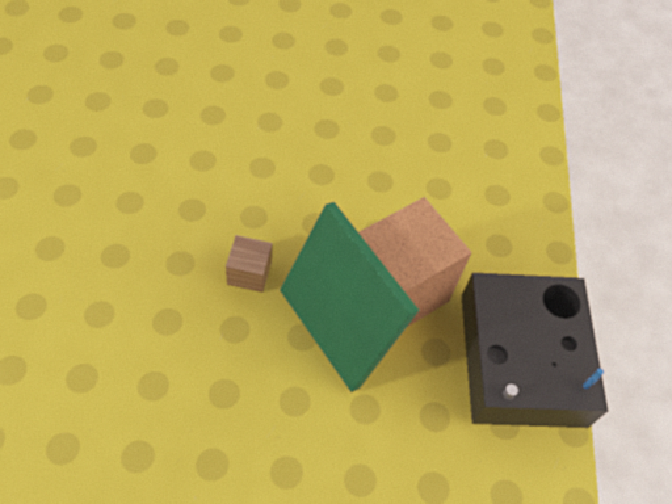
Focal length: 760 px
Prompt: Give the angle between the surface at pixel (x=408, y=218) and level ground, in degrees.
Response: 0°

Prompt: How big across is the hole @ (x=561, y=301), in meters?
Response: 0.031 m

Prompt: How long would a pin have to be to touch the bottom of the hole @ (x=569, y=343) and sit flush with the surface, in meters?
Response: 0.007 m

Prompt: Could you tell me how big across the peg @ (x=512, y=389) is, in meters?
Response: 0.008 m

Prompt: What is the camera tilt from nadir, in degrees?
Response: 31°

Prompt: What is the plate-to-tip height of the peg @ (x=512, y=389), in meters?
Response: 0.010 m

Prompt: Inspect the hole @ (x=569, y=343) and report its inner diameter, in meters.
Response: 0.013 m

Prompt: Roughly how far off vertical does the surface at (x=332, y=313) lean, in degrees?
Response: 21°

